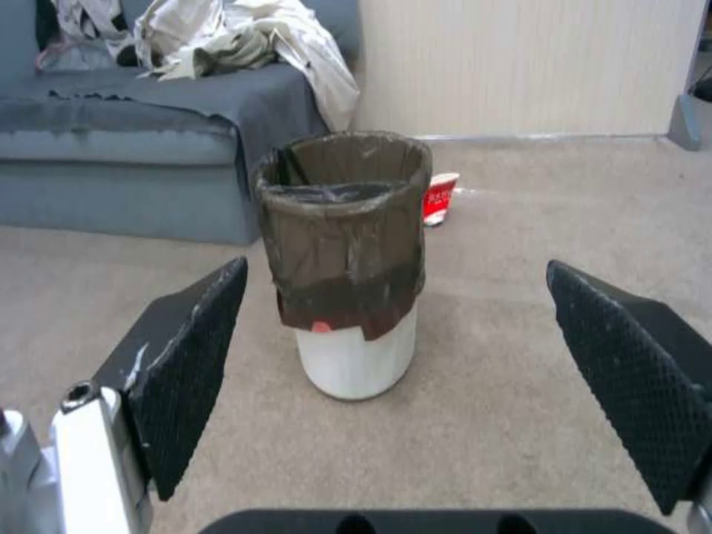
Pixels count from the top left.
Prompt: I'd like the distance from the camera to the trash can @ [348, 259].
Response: 427 mm.

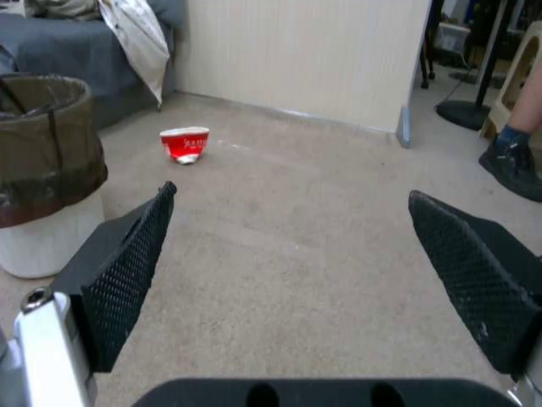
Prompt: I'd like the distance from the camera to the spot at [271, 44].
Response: 1315 mm.

